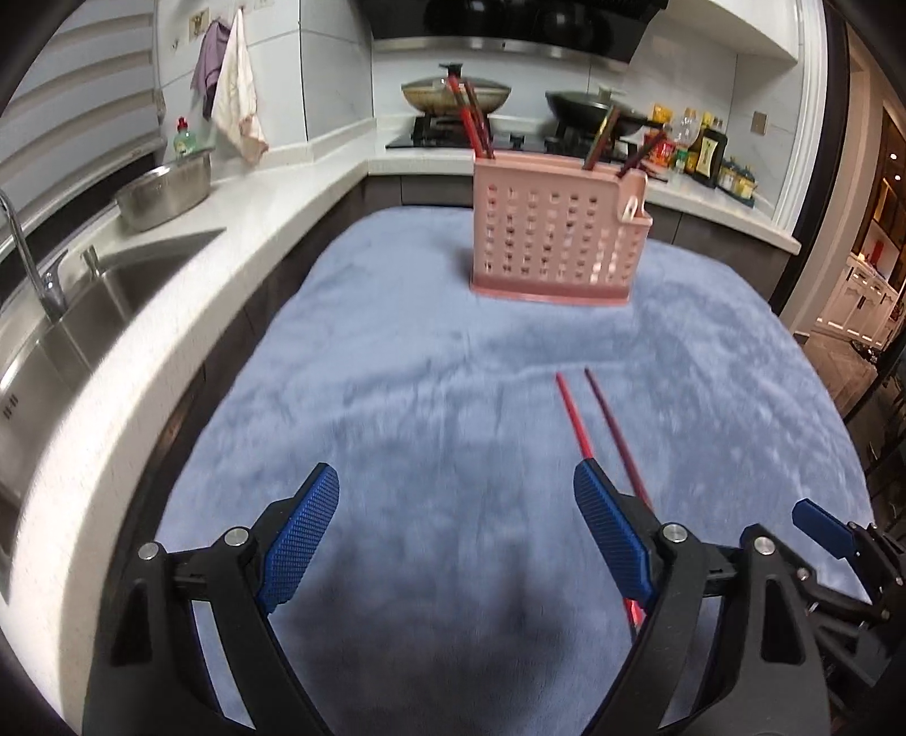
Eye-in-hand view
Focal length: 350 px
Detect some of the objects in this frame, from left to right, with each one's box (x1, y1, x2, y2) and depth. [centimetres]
- gas stove: [386, 115, 637, 163]; 82.7 cm
- stainless steel bowl: [401, 76, 511, 117]; 71.3 cm
- red chopstick: [447, 72, 486, 158]; 26.0 cm
- pink plastic basket: [472, 152, 652, 305]; 30.5 cm
- black wok: [546, 92, 649, 138]; 72.4 cm
- red chopstick: [555, 372, 645, 643]; 14.5 cm
- red chopstick: [584, 367, 653, 511]; 20.7 cm

